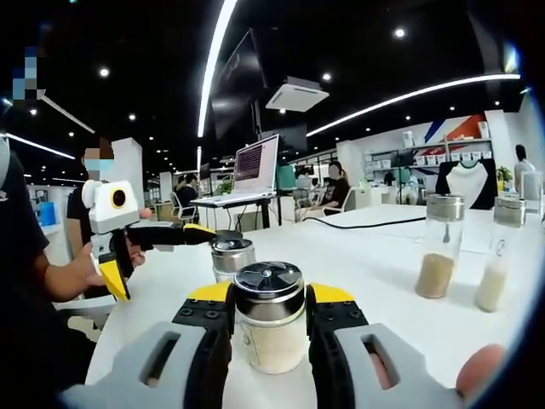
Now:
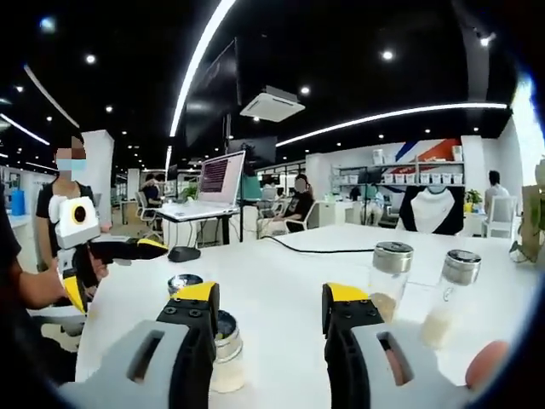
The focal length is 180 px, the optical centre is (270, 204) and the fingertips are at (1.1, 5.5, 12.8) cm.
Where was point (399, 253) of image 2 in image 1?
[452, 197]
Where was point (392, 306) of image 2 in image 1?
[450, 265]
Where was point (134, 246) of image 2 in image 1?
[180, 231]
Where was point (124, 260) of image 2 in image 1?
[166, 246]
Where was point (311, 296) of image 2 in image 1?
[358, 267]
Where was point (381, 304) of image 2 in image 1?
[435, 266]
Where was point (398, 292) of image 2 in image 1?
[454, 250]
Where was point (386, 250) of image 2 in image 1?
[439, 196]
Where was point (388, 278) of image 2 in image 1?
[441, 238]
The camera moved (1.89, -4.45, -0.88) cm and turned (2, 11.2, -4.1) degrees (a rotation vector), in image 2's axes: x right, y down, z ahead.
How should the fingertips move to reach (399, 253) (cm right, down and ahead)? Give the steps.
Same point in image 1: (452, 197)
Lens distortion: too large to triangulate
Depth ≈ 15.7 cm
Right of the camera ≈ 14.3 cm
Down from the camera ≈ 5.4 cm
Offset = (right, down, depth) − fingertips = (14.3, 5.4, 15.7) − (1.1, 5.5, 12.8) = (13.2, -0.1, 2.9) cm
Would the fingertips close on that exact spot? no
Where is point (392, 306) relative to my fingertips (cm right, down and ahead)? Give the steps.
Same point in image 1: (450, 265)
Lens distortion: too large to triangulate
Depth ≈ 15.7 cm
Right of the camera ≈ 15.0 cm
Down from the camera ≈ 12.5 cm
Offset = (right, down, depth) − fingertips = (15.0, 12.5, 15.7) − (1.1, 5.5, 12.8) = (13.9, 7.0, 2.9) cm
Would the fingertips close on that exact spot? no
